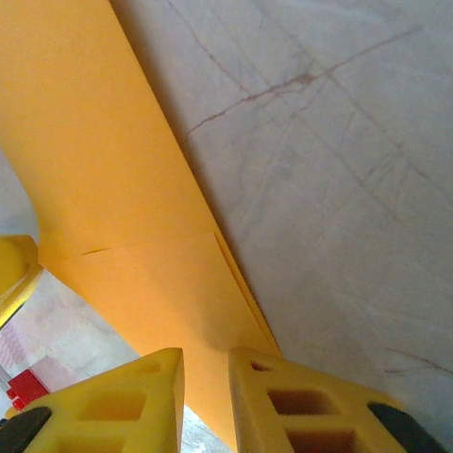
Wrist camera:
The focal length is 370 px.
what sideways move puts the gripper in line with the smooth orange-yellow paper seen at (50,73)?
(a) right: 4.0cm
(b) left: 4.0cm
b
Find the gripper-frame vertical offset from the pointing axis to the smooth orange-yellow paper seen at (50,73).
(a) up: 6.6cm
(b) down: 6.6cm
a
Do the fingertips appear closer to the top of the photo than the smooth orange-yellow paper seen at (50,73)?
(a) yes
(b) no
b
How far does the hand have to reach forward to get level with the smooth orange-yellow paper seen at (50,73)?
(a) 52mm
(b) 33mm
b
